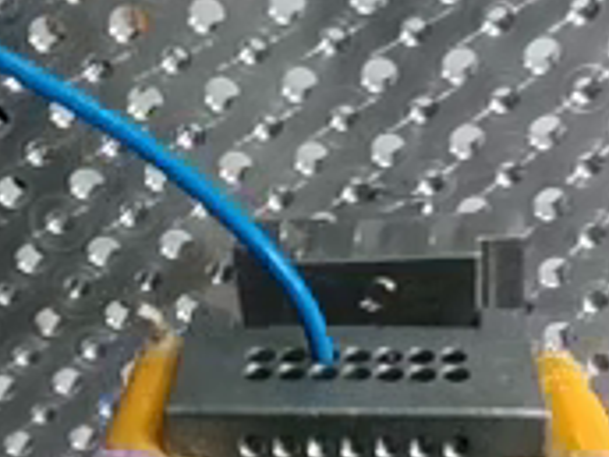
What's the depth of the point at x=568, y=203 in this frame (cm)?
27.4 cm.
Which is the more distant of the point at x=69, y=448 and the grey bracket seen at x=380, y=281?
The point at x=69, y=448.
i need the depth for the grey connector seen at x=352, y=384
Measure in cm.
11.8 cm.
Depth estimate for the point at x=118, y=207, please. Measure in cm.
28.6 cm.
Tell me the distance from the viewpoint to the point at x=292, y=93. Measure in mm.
269 mm.
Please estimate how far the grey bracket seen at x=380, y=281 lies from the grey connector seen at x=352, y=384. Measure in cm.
3.1 cm.
